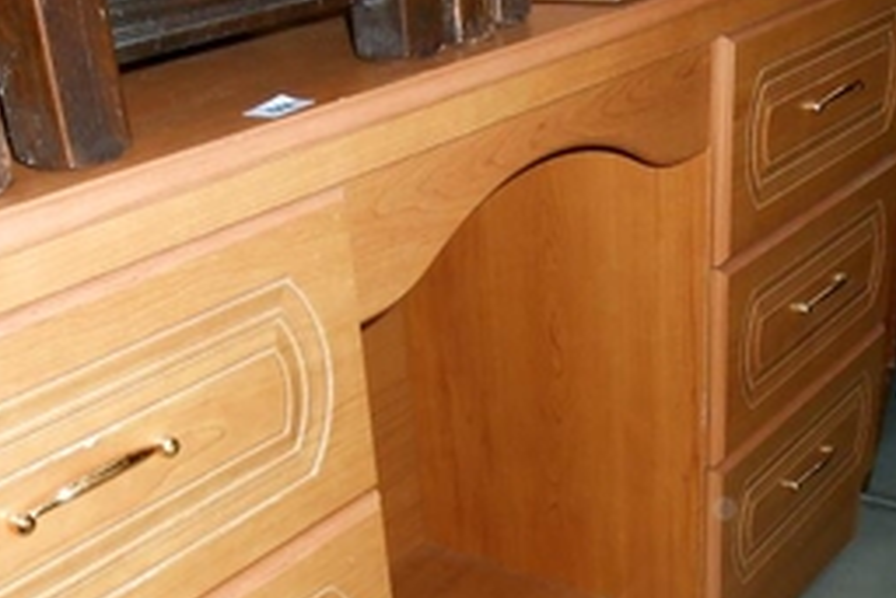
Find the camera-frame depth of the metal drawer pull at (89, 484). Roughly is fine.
1.1 m
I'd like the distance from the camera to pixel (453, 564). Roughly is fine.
1.9 m
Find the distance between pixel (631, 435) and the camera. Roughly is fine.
1.7 m
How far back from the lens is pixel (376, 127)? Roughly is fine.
1.2 m
